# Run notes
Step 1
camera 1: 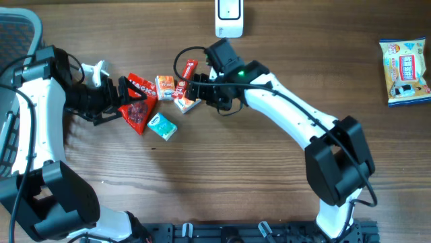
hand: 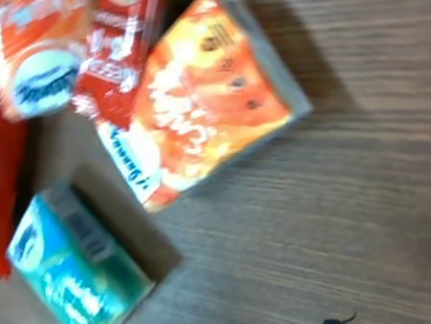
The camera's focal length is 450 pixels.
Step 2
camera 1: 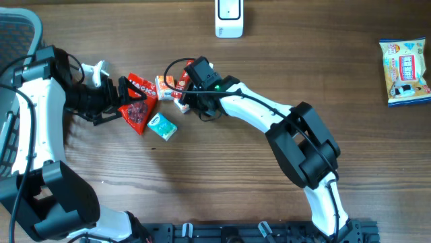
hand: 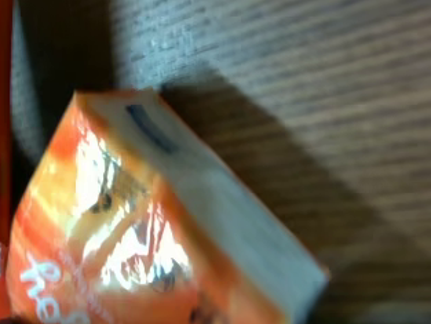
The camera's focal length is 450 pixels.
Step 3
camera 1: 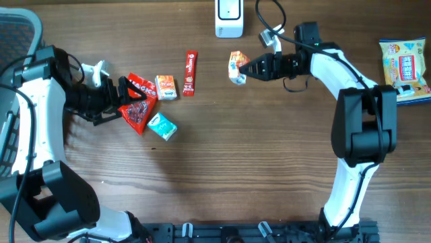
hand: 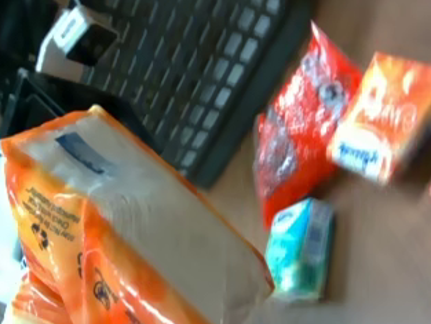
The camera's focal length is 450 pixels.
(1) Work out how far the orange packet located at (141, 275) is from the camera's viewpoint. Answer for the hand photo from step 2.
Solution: About 2.8 inches.
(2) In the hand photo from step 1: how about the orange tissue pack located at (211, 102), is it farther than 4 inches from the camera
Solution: yep
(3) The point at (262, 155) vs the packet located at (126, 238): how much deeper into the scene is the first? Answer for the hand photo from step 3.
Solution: by 13.7 inches
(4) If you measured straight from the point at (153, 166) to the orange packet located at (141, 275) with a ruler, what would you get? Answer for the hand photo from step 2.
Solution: Close to 0.7 inches.
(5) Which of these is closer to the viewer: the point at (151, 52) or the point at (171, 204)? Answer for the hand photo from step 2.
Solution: The point at (171, 204) is closer to the camera.
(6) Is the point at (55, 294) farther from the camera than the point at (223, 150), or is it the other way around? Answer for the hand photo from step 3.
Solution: The point at (223, 150).
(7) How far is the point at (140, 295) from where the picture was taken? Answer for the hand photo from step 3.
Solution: Depth: 2.5 inches.
